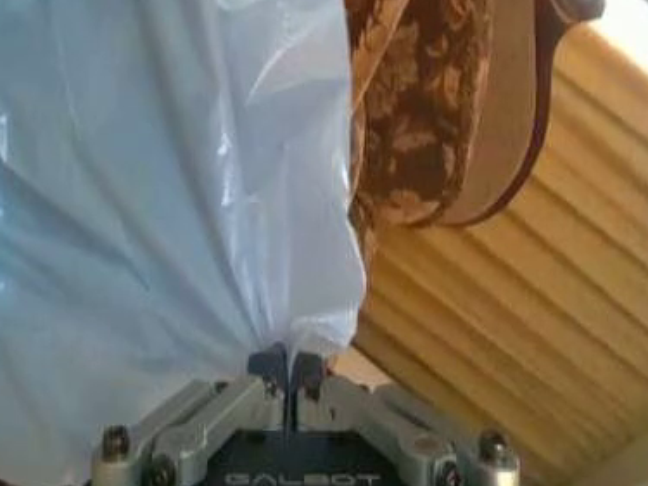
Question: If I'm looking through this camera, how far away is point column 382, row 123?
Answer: Approximately 5.5 ft.

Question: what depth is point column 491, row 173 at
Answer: Approximately 6.8 ft.

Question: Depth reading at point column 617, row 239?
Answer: Approximately 8.7 ft.

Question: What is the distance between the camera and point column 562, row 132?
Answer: Approximately 8.2 ft.

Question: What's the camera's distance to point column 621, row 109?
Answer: Approximately 7.8 ft.

